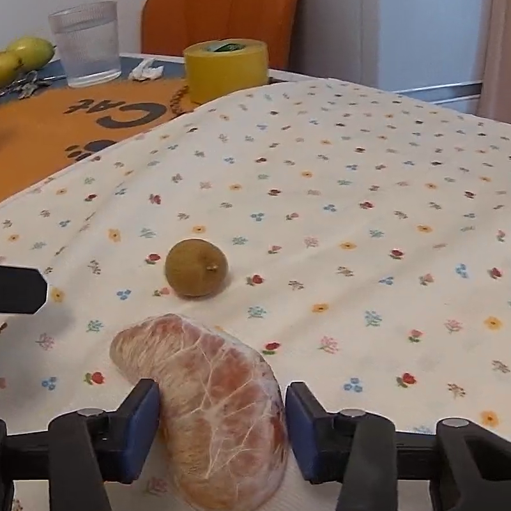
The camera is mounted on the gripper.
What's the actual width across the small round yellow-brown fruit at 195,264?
28mm.
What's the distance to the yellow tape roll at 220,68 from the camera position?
398mm.
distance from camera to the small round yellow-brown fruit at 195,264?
208mm.
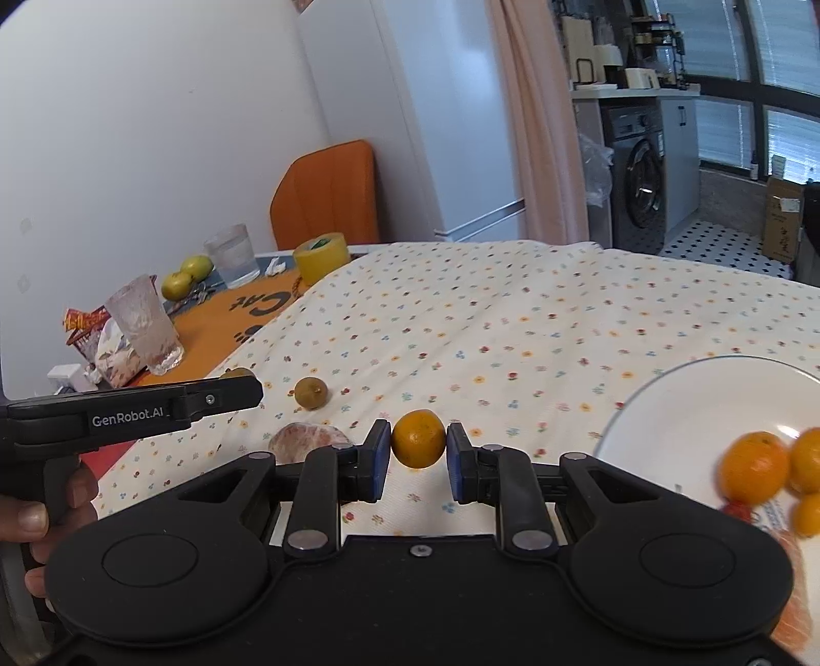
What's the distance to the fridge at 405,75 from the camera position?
754mm.
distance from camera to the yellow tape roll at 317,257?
505mm.
